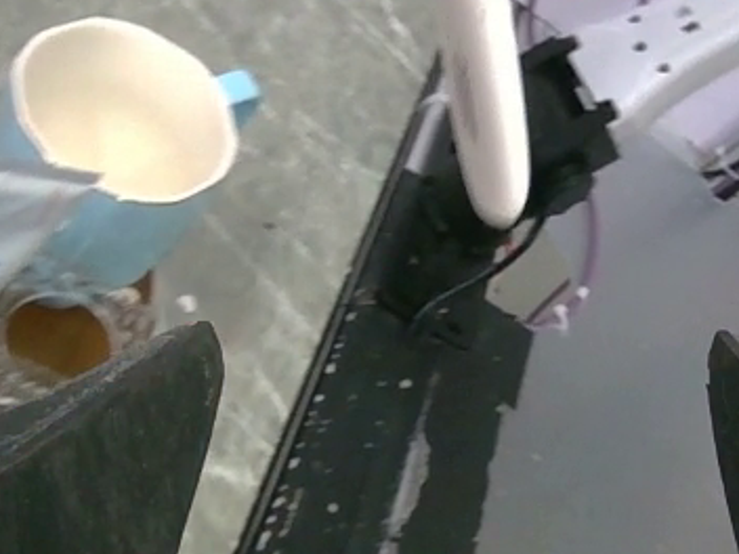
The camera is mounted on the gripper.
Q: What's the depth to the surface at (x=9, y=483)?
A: approx. 0.092 metres
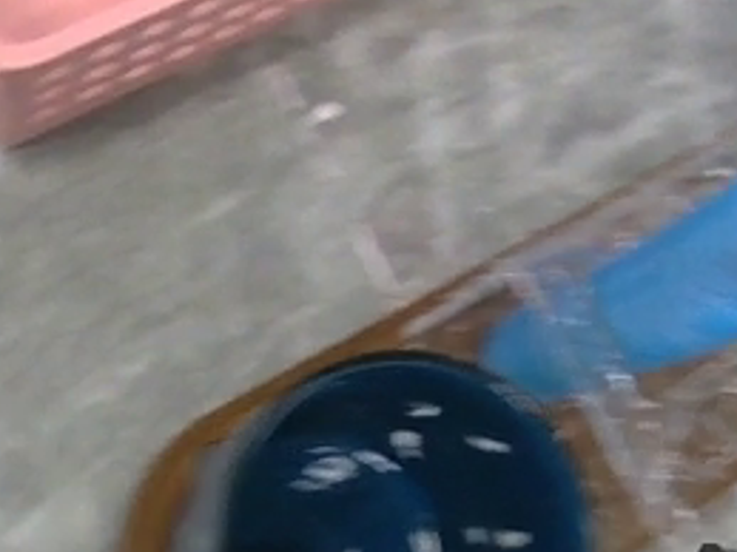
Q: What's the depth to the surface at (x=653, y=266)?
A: approx. 0.272 metres
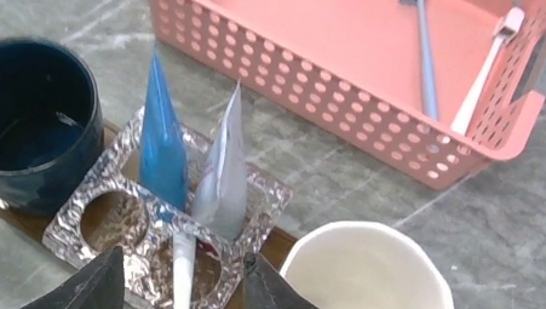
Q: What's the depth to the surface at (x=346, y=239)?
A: approx. 0.258 metres
